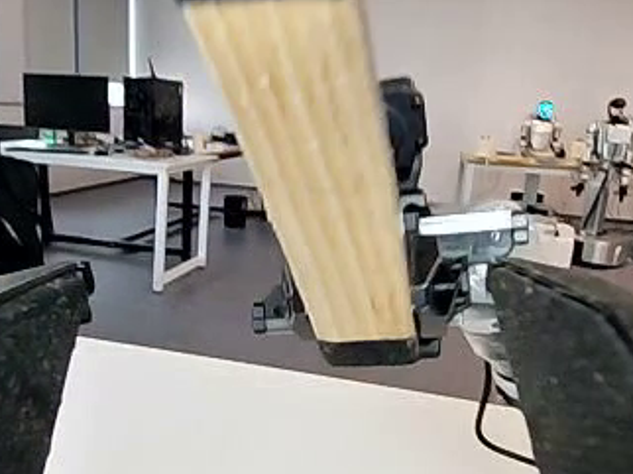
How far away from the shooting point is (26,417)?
7.6 centimetres

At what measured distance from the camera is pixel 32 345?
0.256ft

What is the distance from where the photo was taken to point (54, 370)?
8.5 centimetres

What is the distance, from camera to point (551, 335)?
8.0 centimetres

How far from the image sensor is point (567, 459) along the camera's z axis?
0.252 ft

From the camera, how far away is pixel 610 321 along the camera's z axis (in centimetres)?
7.1
